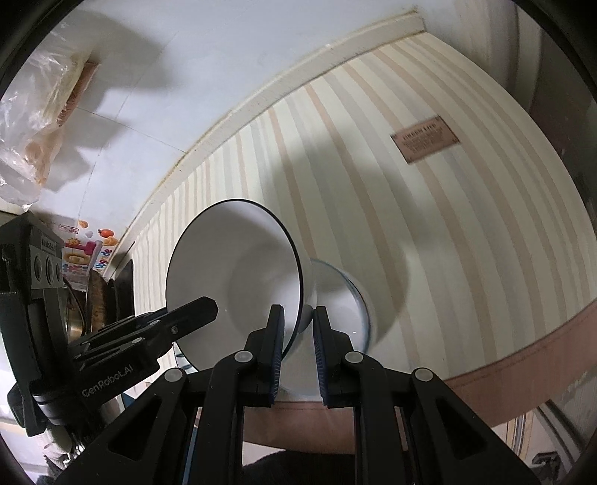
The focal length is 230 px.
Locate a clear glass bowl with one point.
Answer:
(341, 302)

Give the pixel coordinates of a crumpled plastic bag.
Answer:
(30, 123)

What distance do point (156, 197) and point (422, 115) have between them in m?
0.56

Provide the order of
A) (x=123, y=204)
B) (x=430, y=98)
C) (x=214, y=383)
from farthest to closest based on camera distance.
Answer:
(x=123, y=204)
(x=430, y=98)
(x=214, y=383)

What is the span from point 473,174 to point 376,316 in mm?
168

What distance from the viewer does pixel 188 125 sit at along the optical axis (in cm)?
34.5

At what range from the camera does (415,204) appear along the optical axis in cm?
19.8

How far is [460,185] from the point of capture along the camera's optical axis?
17.4 cm

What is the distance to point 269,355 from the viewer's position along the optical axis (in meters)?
0.08

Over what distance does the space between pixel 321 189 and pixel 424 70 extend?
22.6 centimetres

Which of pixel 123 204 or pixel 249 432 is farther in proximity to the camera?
pixel 123 204

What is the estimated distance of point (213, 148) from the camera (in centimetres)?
39.8

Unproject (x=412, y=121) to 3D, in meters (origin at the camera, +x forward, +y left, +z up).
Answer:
(0.209, -0.125, 0.147)

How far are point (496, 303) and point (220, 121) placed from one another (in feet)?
1.54

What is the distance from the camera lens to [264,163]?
0.32 meters

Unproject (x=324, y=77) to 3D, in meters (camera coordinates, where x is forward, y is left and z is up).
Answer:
(0.287, -0.037, 0.273)

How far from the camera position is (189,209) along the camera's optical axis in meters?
0.41

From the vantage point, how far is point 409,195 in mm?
203

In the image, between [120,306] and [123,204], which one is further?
[120,306]
